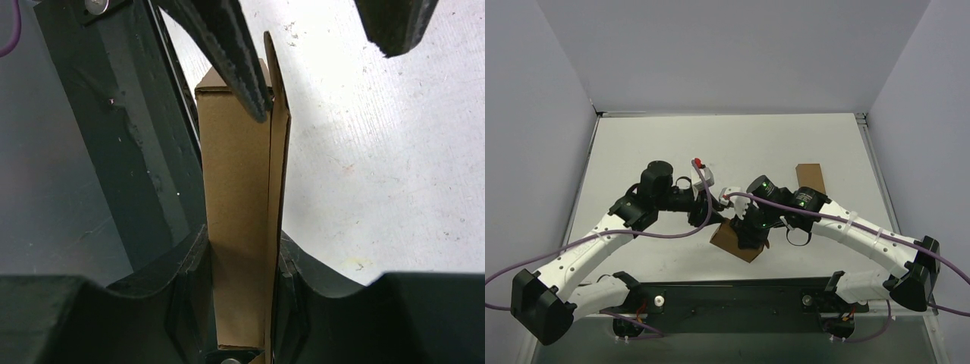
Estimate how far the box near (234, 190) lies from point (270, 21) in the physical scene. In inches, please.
9.6 in
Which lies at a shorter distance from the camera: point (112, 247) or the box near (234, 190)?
the box near (234, 190)
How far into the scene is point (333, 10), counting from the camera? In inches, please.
10.7 in
